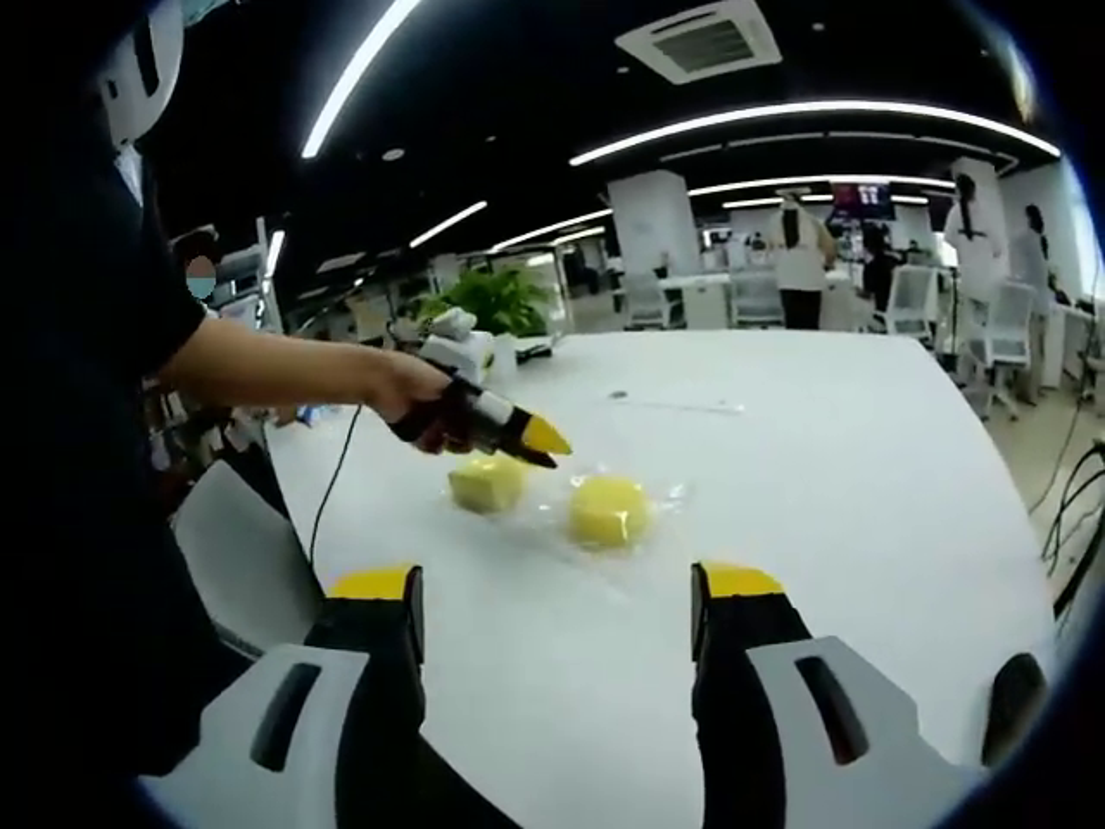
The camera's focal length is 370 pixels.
Prompt: Toward the plant in the image: is the small pale yellow silicone block at (608, 517) moved up or down?
Response: up

Prompt: Is the small pale yellow silicone block at (608, 517) thinner than 150 millimetres in width?
Response: yes

Prompt: Would a robot that picked up the small pale yellow silicone block at (608, 517) and carried it to the plant need to move it farther from the camera or closer to the camera?
Response: farther

